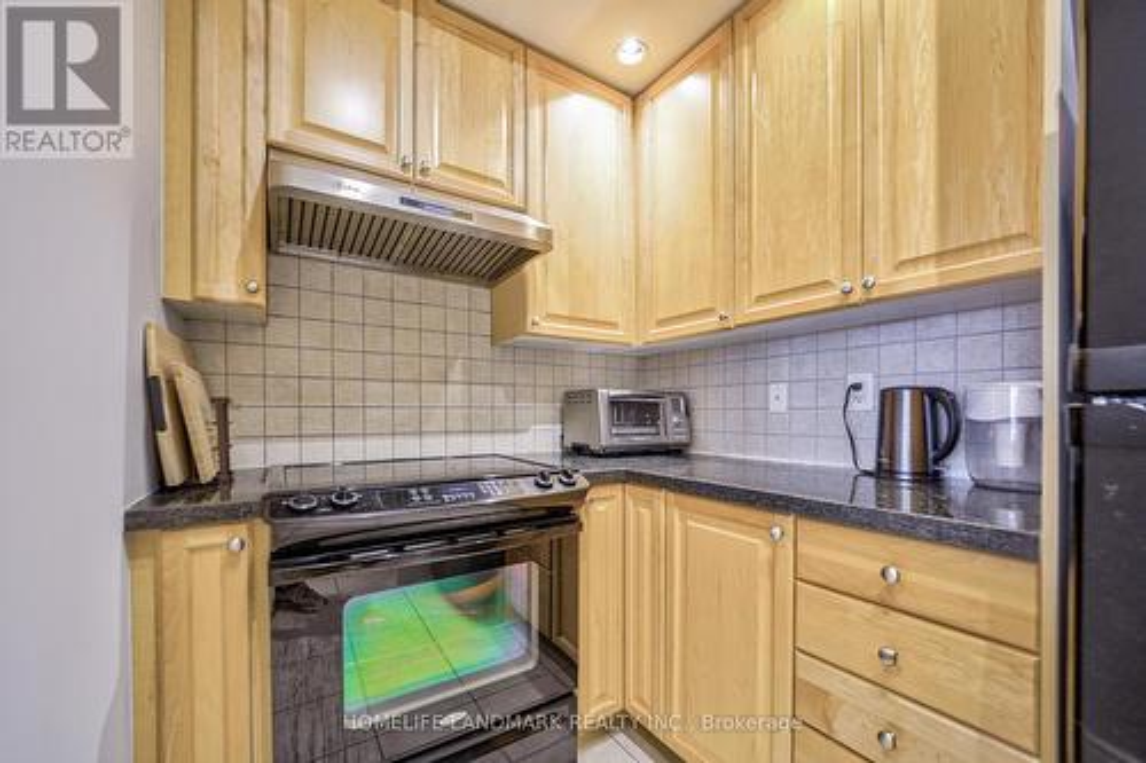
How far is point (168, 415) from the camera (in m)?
1.066
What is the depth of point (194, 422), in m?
1.122
